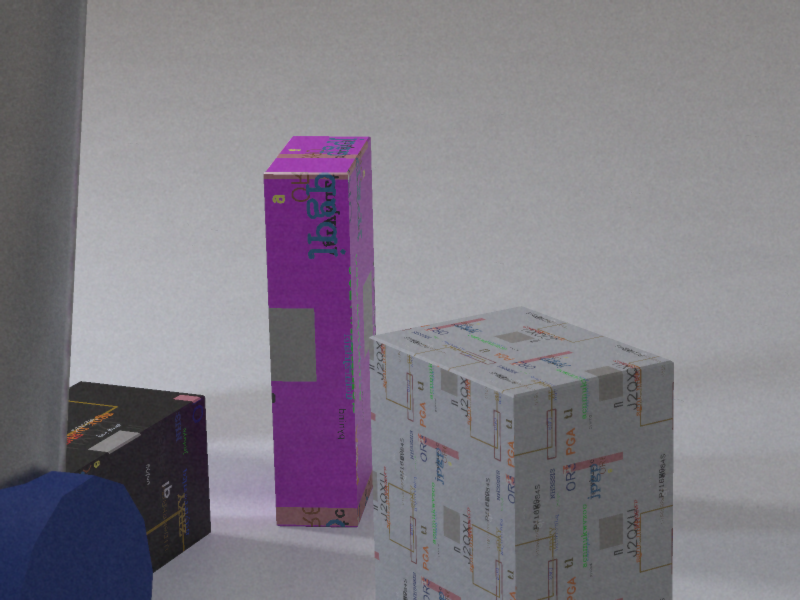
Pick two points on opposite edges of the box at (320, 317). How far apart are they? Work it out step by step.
True span ~ 18.5 cm
Edges: (316, 136), (326, 526)
Span in pixels = sqrt((326 - 316)**2 + (526 - 136)**2) = 390 px
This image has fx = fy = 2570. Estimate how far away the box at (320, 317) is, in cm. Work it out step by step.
Distance = focal length * true span / span in pixels = 2570 * 18.5 / 390 = 121.9 cm
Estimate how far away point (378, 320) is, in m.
1.54
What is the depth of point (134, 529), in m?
0.77
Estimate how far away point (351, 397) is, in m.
1.18
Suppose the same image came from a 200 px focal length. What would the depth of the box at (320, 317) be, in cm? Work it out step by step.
Distance = focal length * true span / span in pixels = 200 * 18.5 / 390 = 9.5 cm
